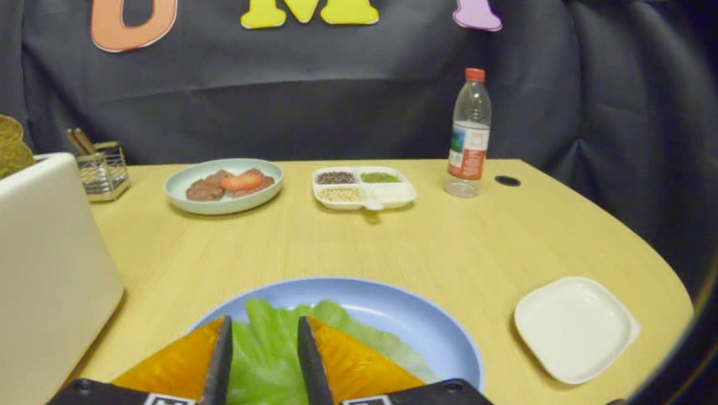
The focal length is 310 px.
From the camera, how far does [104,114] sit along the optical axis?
59.9 cm

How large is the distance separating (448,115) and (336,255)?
0.643 m

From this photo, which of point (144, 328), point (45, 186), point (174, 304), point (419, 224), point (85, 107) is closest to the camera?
point (45, 186)

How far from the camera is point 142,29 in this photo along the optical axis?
0.534 metres

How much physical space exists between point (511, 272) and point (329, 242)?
0.227 m

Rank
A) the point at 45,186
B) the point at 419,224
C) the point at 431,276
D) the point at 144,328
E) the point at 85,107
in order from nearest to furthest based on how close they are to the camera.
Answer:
1. the point at 45,186
2. the point at 144,328
3. the point at 431,276
4. the point at 419,224
5. the point at 85,107

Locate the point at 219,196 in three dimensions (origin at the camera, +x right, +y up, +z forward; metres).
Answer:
(-0.216, 0.009, 0.447)

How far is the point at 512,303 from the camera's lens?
26.8 cm

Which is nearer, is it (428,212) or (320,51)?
(428,212)

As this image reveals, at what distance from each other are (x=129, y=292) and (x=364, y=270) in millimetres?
245

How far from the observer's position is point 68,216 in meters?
0.147

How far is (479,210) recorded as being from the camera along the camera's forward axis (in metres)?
0.483

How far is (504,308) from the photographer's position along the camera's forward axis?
0.263 meters

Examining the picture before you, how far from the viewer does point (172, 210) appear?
0.407m

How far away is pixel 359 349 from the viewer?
114 millimetres

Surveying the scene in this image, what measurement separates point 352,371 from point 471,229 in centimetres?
36.5

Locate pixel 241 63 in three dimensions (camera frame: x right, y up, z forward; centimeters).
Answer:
(-27.3, 39.7, 65.0)

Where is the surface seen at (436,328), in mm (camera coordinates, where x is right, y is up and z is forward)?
(66, -110, 215)

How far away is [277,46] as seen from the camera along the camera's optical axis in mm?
652

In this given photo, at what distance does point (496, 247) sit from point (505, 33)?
0.769 meters

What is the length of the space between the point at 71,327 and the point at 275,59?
0.746 meters

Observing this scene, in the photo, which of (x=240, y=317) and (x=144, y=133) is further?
(x=144, y=133)

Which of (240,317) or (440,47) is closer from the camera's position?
(240,317)
